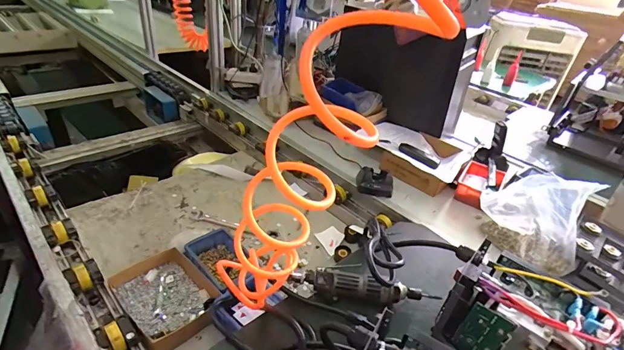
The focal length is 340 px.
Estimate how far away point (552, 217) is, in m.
0.632
